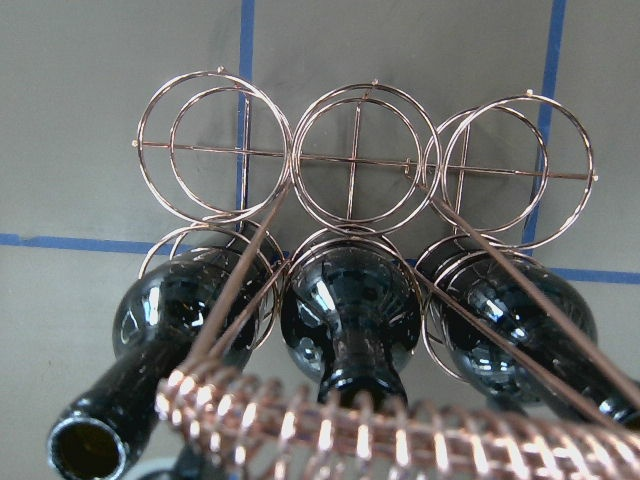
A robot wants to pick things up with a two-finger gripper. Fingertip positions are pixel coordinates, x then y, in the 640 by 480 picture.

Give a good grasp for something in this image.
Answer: [[127, 145], [170, 144]]

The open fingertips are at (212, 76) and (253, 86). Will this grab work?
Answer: No

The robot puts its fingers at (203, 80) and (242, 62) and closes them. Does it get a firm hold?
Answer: No

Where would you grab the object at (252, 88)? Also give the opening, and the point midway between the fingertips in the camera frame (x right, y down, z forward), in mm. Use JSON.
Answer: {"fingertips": [[227, 102], [238, 60]], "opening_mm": 33, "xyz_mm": [-72, -121, 360]}

